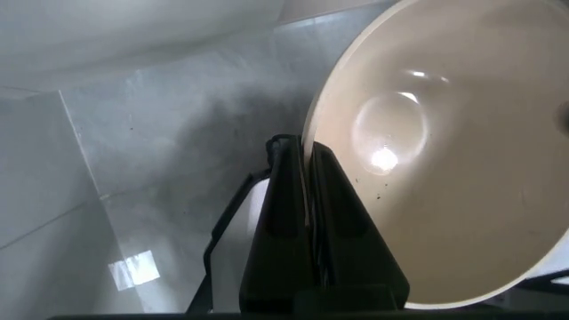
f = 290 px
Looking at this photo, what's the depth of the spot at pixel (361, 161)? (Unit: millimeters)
about 177 mm

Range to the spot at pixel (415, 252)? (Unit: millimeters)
about 162 mm

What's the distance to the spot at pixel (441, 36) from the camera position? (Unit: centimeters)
about 14.6 cm

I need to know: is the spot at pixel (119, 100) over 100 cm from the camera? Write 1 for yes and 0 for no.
0

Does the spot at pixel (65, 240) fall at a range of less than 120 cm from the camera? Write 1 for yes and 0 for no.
1

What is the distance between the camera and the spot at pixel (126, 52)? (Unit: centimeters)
about 35.6 cm

